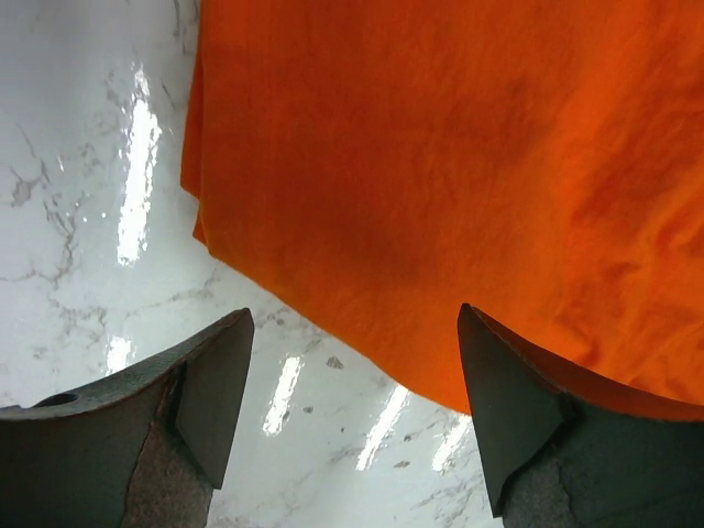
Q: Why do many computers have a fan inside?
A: The fan moves air over hot parts such as the processor to keep them from overheating.
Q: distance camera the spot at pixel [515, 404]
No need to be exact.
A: 4 inches
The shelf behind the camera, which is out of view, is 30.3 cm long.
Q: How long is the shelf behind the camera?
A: 30.3 cm
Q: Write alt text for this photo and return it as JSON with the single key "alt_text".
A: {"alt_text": "An orange cloth on a shiny white marble-patterned surface, with two dark gripper fingers at the bottom of the view."}
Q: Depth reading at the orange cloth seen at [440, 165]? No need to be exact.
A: 6 inches
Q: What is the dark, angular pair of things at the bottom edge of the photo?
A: Gripper fingers
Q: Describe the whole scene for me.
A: A piece of orange fabric lies on a glossy white surface with grey marble-like veins. Two dark gripper fingers reach in from the bottom corners, and the one on the right overlaps the fabric. Bright light reflections shine on the surface.
